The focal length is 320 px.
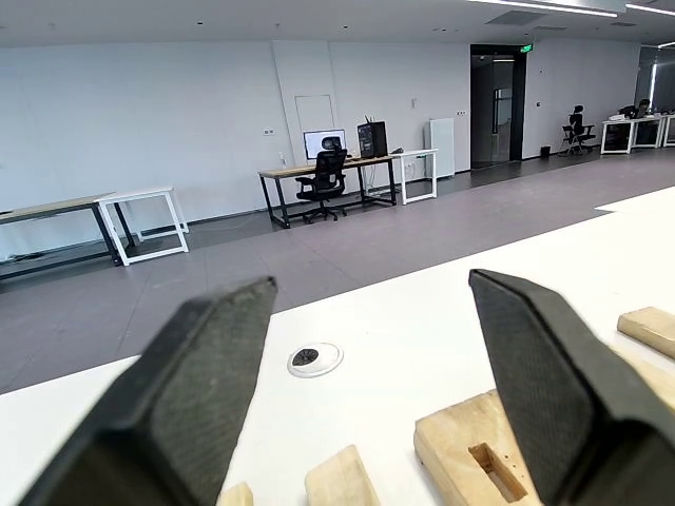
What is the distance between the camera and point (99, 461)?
0.047 meters

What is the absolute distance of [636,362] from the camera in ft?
0.854

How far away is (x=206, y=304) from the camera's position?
6.8 cm

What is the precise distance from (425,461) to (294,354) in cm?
19.6

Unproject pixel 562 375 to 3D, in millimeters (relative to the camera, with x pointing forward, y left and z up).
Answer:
(58, -39, -19)

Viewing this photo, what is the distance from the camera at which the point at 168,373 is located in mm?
56

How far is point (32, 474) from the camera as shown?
0.267 metres

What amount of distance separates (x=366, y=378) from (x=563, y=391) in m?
0.282

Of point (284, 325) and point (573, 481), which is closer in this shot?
point (573, 481)

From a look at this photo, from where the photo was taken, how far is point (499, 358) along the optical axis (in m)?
0.082

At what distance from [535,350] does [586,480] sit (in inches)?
0.90

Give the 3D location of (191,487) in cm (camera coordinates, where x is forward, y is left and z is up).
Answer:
(5.8, 2.9, -4.0)

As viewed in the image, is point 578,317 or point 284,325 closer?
point 578,317

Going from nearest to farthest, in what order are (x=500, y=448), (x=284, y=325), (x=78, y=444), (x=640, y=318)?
(x=78, y=444) → (x=500, y=448) → (x=640, y=318) → (x=284, y=325)

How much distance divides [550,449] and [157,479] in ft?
0.235

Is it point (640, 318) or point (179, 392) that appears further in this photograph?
point (640, 318)

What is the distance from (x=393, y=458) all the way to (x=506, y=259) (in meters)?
0.402

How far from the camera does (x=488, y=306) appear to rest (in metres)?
0.085

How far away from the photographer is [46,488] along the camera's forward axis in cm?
4.4

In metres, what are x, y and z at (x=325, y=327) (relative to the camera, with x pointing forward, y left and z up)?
(0.413, 0.029, -0.076)

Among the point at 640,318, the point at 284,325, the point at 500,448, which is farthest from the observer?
the point at 284,325

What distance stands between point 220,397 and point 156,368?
1.6cm

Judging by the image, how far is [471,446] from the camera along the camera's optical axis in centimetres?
20.4
